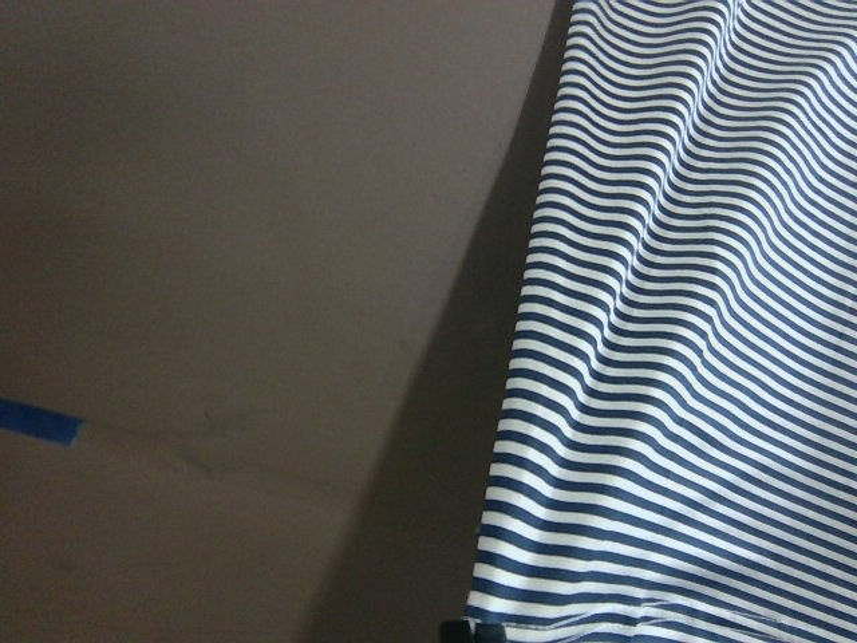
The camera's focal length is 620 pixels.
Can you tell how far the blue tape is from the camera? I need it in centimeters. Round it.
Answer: The depth is 20 centimetres.
